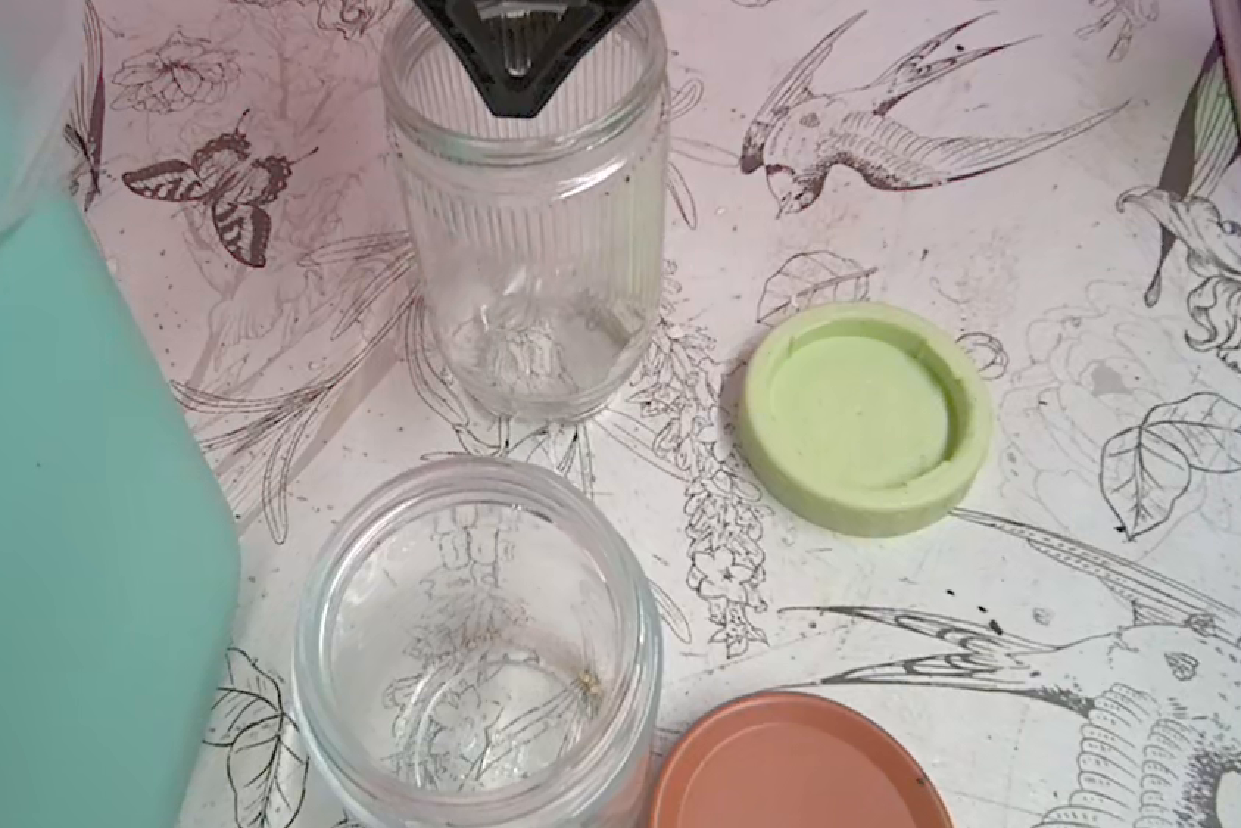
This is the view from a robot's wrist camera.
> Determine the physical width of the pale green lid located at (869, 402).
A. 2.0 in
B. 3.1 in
B. 3.1 in
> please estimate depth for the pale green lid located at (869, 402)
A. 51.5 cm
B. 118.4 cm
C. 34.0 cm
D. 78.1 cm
C. 34.0 cm
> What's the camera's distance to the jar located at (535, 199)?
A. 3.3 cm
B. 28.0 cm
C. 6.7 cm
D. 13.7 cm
B. 28.0 cm
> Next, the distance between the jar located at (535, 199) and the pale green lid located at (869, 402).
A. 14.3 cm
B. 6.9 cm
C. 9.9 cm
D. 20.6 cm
A. 14.3 cm
